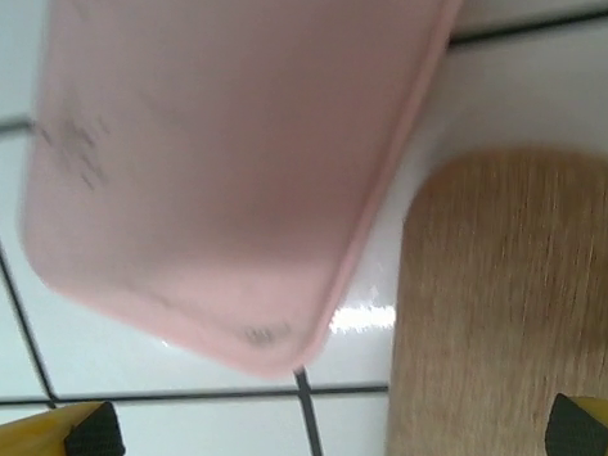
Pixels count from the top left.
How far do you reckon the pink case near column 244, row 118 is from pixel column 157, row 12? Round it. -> 3 centimetres
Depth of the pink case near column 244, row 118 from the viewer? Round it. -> 12 centimetres
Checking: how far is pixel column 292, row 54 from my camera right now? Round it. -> 12 centimetres
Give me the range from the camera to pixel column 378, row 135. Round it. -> 12 centimetres
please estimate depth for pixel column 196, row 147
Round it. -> 13 centimetres
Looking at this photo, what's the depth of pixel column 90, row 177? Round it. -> 13 centimetres
